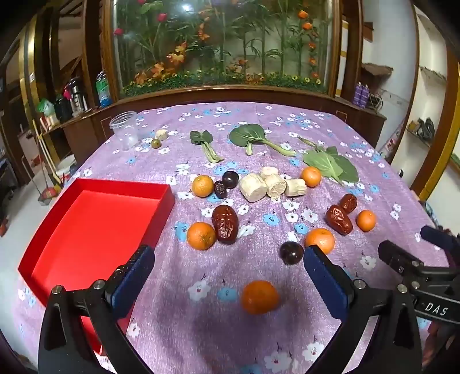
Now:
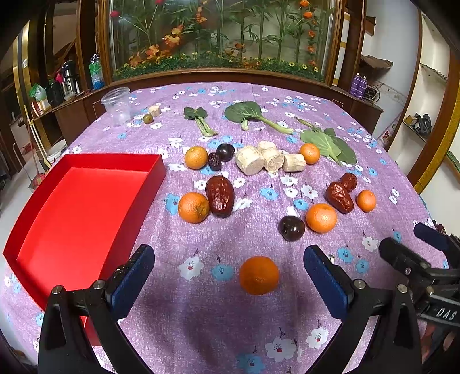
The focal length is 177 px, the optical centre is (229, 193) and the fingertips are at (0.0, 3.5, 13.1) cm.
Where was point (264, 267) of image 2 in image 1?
[264, 289]
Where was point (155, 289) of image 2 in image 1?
[167, 309]
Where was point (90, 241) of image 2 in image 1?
[106, 265]
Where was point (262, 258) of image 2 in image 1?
[263, 281]
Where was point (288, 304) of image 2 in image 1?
[285, 323]
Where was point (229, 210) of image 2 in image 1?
[234, 238]
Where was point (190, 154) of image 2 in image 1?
[196, 183]
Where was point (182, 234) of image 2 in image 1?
[191, 260]
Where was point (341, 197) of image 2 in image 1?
[340, 220]
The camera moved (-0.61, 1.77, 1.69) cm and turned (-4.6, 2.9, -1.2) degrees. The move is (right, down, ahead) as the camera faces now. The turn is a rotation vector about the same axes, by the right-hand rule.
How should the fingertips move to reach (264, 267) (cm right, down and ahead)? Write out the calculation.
Same point in image 1: (264, 289)
Lens distortion: too large to triangulate
Estimated depth ≈ 13.3 cm
Right of the camera ≈ 2.8 cm
Down from the camera ≈ 5.9 cm
Offset = (right, down, depth) - fingertips = (2.8, 5.9, 13.3) - (0.0, 3.5, 13.1) = (2.8, 2.4, 0.2) cm
If I closed now, would that point be between the fingertips? no
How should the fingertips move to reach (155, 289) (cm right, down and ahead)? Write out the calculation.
Same point in image 1: (167, 309)
Lens distortion: too large to triangulate
Estimated depth ≈ 13.3 cm
Right of the camera ≈ -6.8 cm
Down from the camera ≈ 8.7 cm
Offset = (right, down, depth) - fingertips = (-6.8, 8.7, 13.3) - (0.0, 3.5, 13.1) = (-6.8, 5.2, 0.2) cm
If I closed now, would that point be between the fingertips? no
